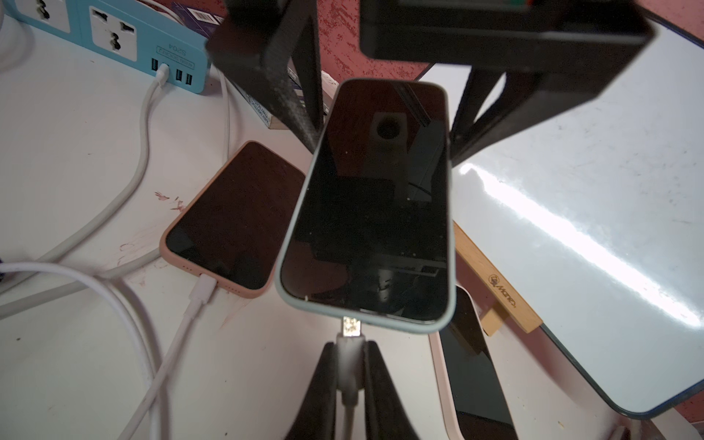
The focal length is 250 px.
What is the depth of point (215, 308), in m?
0.16
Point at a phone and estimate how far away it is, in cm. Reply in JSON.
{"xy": [367, 259], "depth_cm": 10.1}
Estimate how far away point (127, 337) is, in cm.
12.9
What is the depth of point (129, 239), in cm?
15.9
